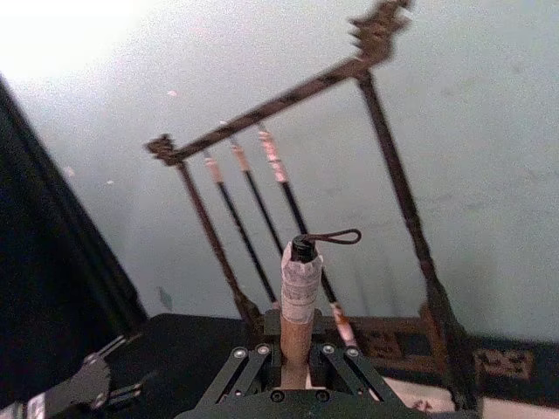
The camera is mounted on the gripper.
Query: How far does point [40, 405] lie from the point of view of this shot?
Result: About 40.5 cm.
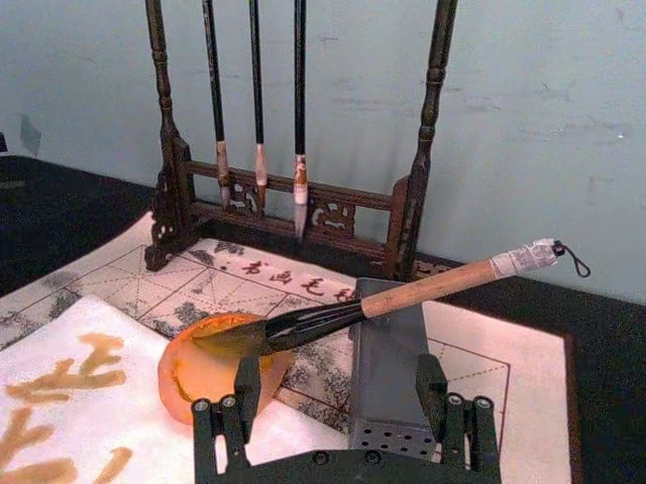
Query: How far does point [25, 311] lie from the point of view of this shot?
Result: About 36.4 cm.
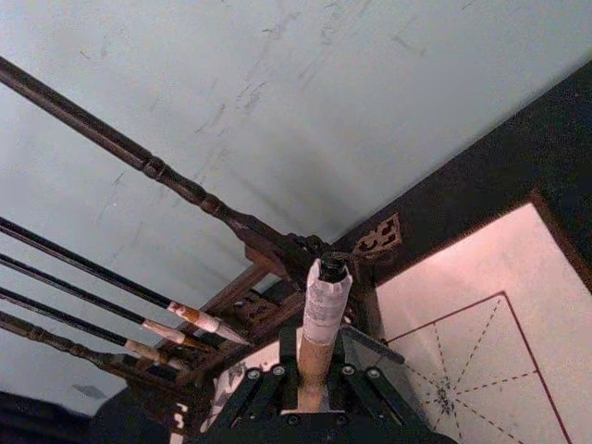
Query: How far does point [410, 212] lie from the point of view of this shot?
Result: About 33.4 cm.
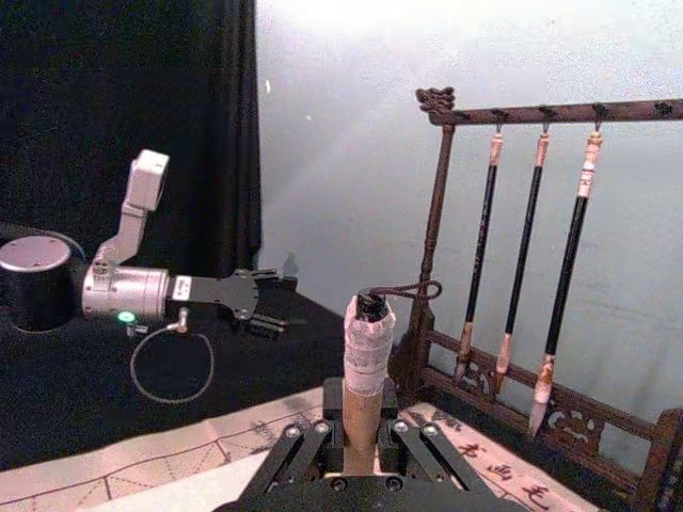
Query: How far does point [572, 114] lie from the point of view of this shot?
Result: About 33.9 cm.
